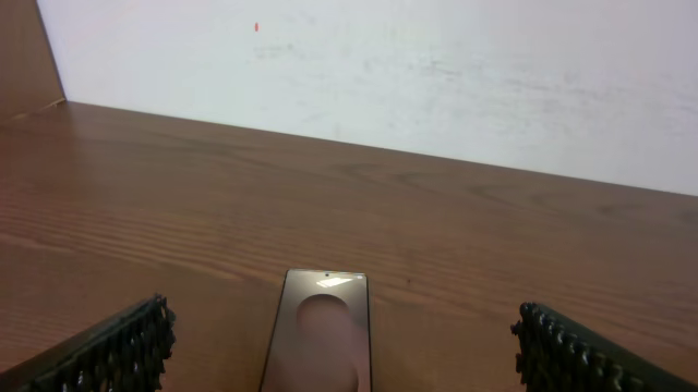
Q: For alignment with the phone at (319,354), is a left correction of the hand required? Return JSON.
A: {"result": true}
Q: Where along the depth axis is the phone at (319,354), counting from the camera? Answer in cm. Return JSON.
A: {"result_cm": 26.1}
